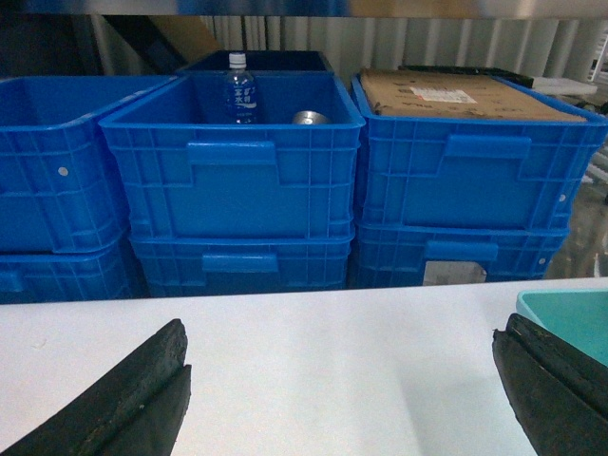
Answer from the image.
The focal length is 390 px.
Input: How far does the TCP still need to travel forward to reach the level of the blue box @ x=205, y=176?
Output: Approximately 37.5 centimetres.
Input: Sideways, where's the blue box @ x=205, y=176 compared to the fingertips?
Output: 13.9 centimetres left.
